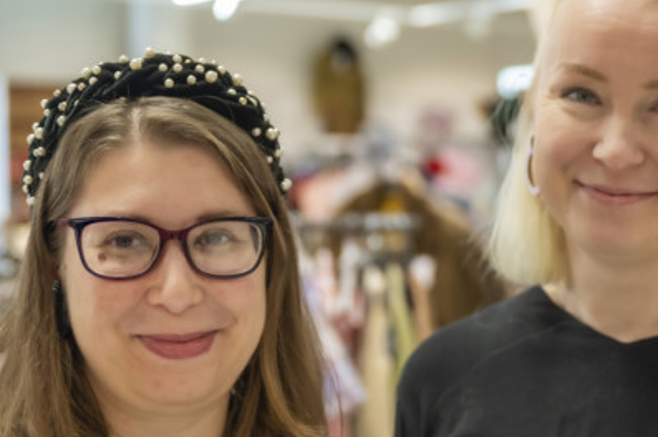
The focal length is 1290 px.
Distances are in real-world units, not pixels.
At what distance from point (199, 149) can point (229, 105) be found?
89 millimetres

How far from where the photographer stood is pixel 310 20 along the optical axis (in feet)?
39.6

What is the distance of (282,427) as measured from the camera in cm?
160

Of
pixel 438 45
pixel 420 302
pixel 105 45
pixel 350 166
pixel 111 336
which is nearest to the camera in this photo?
pixel 111 336

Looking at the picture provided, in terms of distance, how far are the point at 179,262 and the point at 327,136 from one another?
33.9 ft

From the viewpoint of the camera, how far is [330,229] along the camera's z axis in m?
4.60

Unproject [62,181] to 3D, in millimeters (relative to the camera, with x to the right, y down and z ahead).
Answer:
(-299, -41, 1488)

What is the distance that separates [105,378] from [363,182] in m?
4.00

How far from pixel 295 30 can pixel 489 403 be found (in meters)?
10.4

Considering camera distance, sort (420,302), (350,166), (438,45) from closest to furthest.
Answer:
(420,302) < (350,166) < (438,45)

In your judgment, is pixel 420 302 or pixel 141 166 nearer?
pixel 141 166

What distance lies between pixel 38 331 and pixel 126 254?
0.15m

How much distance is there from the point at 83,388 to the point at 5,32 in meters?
9.28

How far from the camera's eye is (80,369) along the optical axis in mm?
1520

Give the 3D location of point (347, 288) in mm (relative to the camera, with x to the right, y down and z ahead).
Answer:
(66, 254, 4659)

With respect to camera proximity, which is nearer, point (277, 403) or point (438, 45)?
point (277, 403)

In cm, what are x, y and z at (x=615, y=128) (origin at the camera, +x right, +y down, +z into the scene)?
(36, -11, 159)

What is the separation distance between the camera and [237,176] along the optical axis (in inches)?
59.1

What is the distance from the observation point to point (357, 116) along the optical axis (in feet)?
39.4

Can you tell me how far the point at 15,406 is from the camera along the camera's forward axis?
1483 millimetres

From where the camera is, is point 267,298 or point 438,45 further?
point 438,45

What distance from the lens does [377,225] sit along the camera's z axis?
14.8 ft

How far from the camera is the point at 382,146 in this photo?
7104 millimetres
